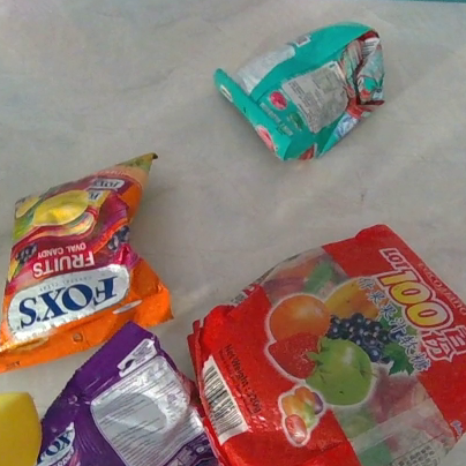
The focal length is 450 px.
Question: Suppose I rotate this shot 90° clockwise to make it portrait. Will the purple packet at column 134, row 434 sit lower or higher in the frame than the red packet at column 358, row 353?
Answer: higher

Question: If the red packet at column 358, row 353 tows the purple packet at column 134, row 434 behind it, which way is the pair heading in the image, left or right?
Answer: right

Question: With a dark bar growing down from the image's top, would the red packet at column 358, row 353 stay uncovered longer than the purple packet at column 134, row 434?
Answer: no

